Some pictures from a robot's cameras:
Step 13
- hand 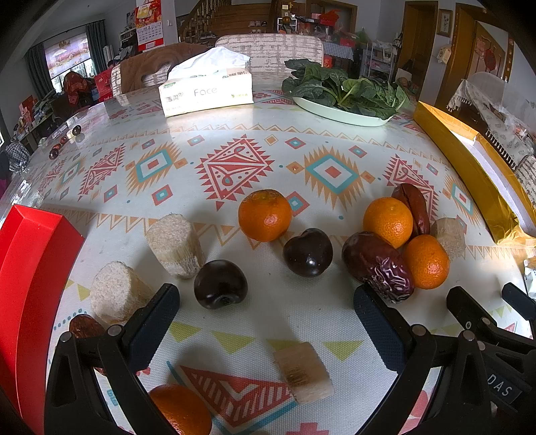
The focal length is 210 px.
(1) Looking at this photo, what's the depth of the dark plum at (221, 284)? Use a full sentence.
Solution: The dark plum at (221, 284) sits 3.8 inches from the camera.
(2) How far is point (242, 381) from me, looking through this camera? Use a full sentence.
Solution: The distance between the lens and point (242, 381) is 3.3 inches.
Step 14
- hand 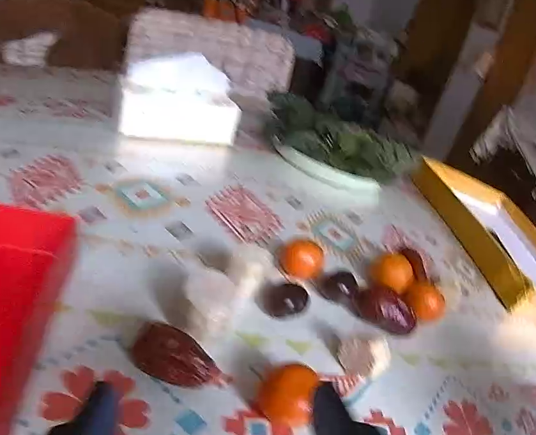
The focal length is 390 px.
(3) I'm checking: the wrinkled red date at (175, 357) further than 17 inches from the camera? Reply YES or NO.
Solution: NO
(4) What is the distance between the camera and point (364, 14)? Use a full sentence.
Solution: Relative to the camera, point (364, 14) sits at a depth of 172.0 inches.
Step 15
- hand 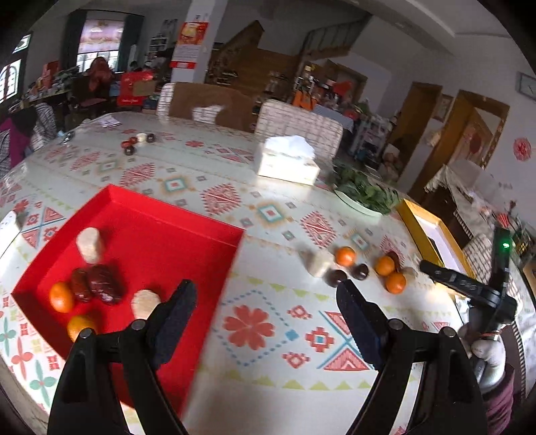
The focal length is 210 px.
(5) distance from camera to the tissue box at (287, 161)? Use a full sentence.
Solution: The z-distance from the camera to the tissue box at (287, 161) is 17.1 inches.
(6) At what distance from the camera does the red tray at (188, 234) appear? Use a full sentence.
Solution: The depth of the red tray at (188, 234) is 10.6 inches.
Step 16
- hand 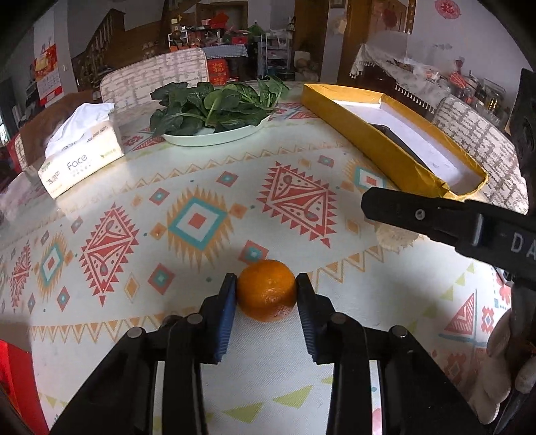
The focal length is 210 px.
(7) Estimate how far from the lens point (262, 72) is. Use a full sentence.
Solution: Looking through the camera, point (262, 72) is about 115.2 inches away.
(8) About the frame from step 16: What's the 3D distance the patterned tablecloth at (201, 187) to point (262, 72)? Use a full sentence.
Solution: The actual distance between the patterned tablecloth at (201, 187) and point (262, 72) is close to 150.9 inches.
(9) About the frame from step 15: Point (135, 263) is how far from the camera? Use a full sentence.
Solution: In camera coordinates, point (135, 263) has a depth of 8.3 inches.
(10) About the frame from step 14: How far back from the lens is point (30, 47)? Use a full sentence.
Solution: Looking through the camera, point (30, 47) is about 29.6 inches away.
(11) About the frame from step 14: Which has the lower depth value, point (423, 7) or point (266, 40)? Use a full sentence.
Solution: Point (423, 7) and point (266, 40) differ in depth, and the closer of them is point (266, 40).
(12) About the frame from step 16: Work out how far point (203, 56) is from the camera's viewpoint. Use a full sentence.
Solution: The estimated depth of point (203, 56) from the camera is 21.0 inches.
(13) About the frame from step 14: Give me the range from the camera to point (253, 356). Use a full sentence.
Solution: The distance from the camera to point (253, 356) is 8.8 inches.
